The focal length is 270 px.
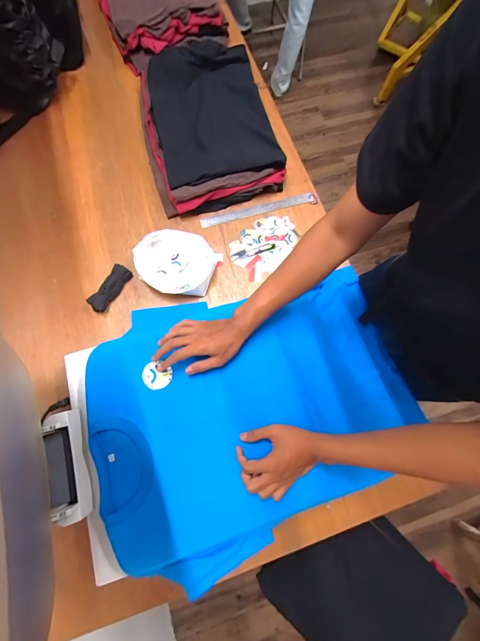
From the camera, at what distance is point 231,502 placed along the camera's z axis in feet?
1.667

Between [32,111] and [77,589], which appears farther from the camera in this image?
[32,111]

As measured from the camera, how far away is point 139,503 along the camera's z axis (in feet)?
1.610

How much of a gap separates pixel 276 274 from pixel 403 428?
31.7cm

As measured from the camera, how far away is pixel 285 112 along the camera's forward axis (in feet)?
6.272

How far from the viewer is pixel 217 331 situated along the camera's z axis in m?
0.527

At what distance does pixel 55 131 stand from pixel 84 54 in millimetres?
315

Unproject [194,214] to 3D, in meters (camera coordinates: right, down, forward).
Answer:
(-0.125, -0.290, 0.750)

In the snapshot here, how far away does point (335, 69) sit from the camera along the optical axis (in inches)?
81.69

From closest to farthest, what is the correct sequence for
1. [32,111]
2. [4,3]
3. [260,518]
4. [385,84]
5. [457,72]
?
1. [457,72]
2. [260,518]
3. [4,3]
4. [32,111]
5. [385,84]

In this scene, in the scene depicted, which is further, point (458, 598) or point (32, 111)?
point (32, 111)

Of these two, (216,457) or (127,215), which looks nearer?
(216,457)

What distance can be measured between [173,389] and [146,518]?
0.219m

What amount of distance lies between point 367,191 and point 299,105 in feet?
7.028

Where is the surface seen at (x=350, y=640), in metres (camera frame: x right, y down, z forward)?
(0.278, 0.797, 0.691)

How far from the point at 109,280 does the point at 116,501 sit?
0.463 meters

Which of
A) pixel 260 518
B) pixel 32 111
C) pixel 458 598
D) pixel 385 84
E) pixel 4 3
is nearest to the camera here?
pixel 260 518

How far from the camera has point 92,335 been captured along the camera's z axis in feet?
2.217

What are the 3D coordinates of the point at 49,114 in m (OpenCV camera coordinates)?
(-0.560, -0.607, 0.805)

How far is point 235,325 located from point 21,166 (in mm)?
815

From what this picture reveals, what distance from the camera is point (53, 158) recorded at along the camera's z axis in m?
0.801

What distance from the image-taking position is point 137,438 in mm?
521

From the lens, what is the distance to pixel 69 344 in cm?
67.1
